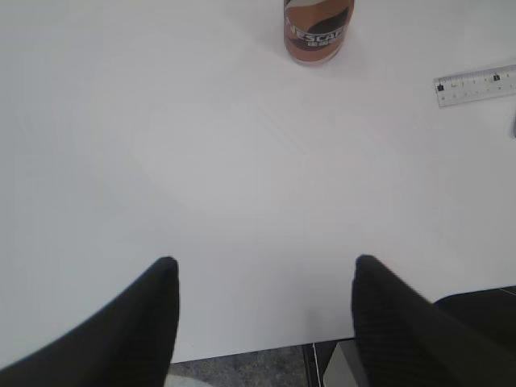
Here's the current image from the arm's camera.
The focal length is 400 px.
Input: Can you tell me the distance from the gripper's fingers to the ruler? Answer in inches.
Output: 13.6 inches
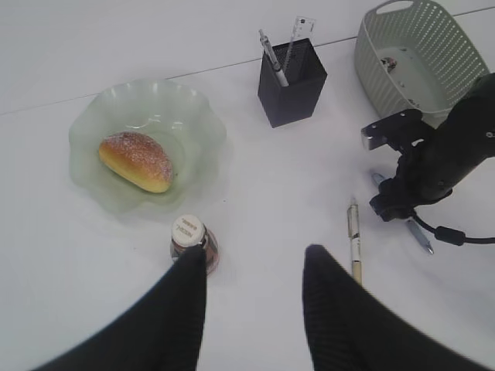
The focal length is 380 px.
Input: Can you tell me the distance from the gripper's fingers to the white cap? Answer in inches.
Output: 10.4 inches
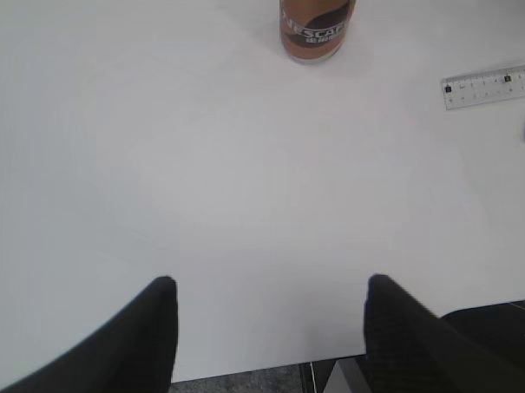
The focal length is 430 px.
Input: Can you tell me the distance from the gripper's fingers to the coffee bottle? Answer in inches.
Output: 10.0 inches
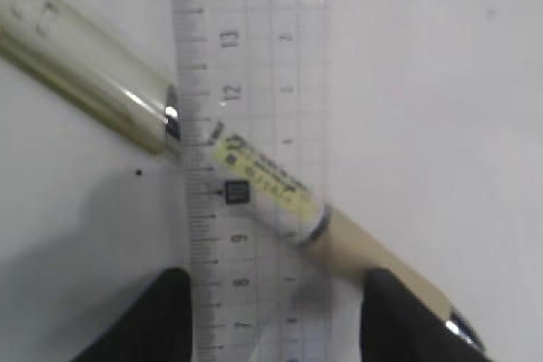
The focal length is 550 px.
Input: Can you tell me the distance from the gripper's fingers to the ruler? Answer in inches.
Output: 2.5 inches
